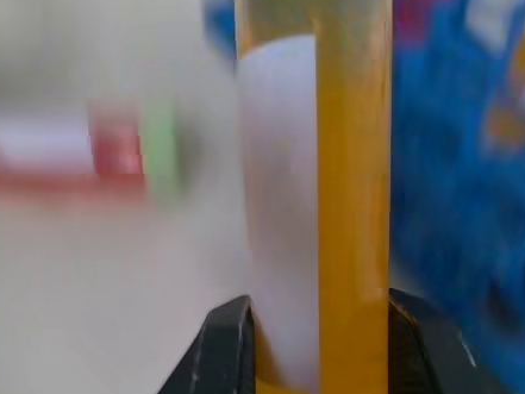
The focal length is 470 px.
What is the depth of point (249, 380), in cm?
7.4
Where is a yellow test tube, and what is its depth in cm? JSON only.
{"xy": [312, 39], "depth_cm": 6.7}
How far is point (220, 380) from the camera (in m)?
0.065
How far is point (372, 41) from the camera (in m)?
0.070
